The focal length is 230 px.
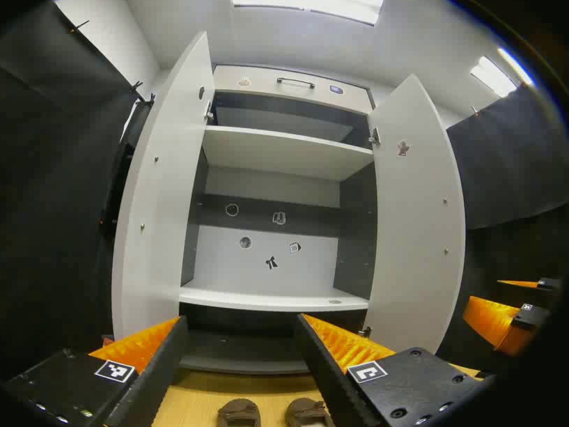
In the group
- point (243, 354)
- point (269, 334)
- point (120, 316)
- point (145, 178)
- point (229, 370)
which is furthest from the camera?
point (269, 334)

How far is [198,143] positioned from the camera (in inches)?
17.59

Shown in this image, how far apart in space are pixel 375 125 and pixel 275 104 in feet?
0.96

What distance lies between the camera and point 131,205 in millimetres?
183

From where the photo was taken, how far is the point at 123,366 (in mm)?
52

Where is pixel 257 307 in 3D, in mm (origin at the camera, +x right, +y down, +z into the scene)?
(-50, 219, 417)

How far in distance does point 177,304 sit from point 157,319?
0.13m

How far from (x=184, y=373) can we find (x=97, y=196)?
2.665 ft

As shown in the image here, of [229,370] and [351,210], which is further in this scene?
[351,210]

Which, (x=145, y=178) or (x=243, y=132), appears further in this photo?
(x=243, y=132)

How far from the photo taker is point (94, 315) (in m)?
0.57

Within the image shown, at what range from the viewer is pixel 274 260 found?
716 millimetres

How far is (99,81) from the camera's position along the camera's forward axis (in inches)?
19.76

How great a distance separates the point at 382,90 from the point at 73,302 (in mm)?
2905

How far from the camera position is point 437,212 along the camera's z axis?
1.095ft

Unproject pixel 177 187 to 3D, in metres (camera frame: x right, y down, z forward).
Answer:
(-0.181, -0.052, 0.347)

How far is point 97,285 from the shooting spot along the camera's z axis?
2.085ft

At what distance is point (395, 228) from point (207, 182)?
1.923 ft

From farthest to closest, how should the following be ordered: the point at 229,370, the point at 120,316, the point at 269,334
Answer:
the point at 269,334 > the point at 229,370 > the point at 120,316

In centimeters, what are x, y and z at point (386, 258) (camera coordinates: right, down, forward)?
(23.8, 11.2, 46.7)

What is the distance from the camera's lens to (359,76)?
1.74m

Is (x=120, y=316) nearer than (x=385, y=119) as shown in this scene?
Yes

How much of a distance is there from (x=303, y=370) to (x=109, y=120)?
124.7 cm
